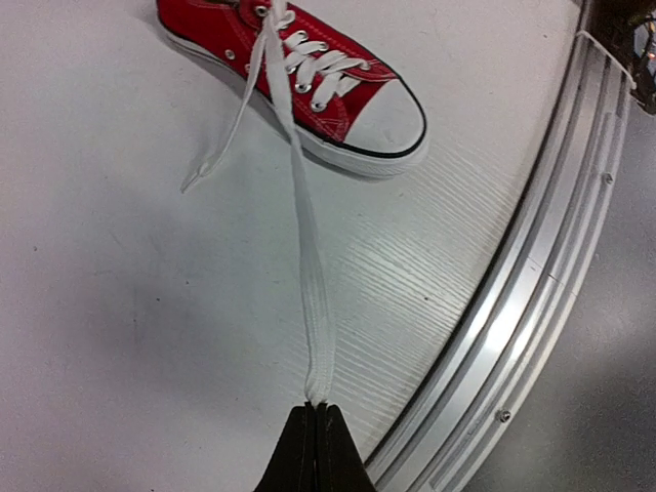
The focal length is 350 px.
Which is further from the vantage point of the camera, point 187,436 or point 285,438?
point 187,436

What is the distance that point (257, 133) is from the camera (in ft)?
0.827

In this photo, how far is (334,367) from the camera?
0.246m

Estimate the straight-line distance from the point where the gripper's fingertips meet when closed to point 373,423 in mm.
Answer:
182

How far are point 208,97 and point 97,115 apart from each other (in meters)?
0.102

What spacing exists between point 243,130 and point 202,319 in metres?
0.144

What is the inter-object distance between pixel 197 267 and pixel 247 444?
0.472 ft

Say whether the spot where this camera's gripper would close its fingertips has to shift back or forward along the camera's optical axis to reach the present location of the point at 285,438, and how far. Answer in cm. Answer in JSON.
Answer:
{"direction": "back", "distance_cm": 2.1}

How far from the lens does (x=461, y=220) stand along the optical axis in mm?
259

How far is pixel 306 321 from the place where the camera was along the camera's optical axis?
0.247 m

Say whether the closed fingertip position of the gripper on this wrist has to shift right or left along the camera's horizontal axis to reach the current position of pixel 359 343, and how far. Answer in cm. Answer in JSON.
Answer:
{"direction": "right", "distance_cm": 2.9}

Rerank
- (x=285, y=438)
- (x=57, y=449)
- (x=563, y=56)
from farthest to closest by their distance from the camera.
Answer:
(x=563, y=56) → (x=57, y=449) → (x=285, y=438)

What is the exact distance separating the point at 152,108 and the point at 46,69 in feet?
0.481

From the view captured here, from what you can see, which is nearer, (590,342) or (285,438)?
(285,438)

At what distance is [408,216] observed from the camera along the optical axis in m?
0.256

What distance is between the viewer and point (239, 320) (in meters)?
0.243

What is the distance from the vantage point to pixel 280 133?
9.96 inches

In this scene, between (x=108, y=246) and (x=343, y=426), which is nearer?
(x=343, y=426)

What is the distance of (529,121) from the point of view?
0.888 feet

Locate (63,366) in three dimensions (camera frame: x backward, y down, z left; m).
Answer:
(-0.230, 0.108, 0.219)

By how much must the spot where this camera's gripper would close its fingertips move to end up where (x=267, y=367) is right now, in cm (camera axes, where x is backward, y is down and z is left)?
(-14.9, 4.2, 3.9)

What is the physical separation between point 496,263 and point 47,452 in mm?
446

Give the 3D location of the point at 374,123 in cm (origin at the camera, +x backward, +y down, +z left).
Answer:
(-21.1, -7.3, -3.5)

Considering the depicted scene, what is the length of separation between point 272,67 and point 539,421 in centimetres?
36.0

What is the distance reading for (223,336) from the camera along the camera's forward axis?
0.242m

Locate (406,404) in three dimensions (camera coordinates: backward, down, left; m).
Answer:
(-0.248, 0.129, -0.068)

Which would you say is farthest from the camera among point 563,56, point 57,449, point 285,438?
point 563,56
